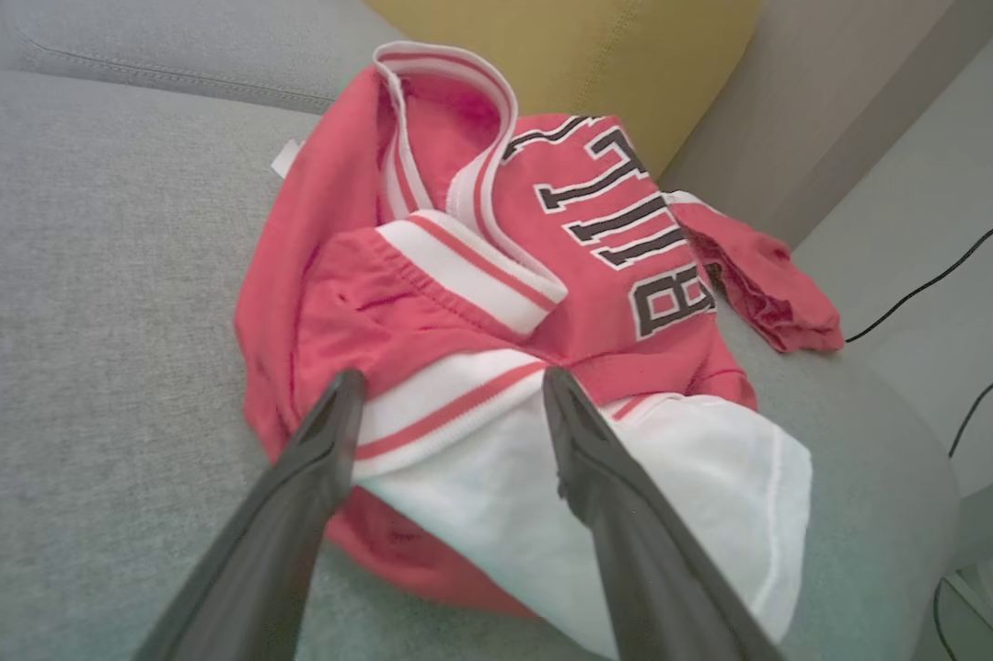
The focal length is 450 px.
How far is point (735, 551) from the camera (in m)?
0.127
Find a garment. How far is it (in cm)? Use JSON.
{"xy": [475, 257], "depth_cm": 12.8}
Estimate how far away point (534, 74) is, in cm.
63.3
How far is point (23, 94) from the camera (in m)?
0.208
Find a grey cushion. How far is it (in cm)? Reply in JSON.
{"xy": [274, 52], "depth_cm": 46.0}
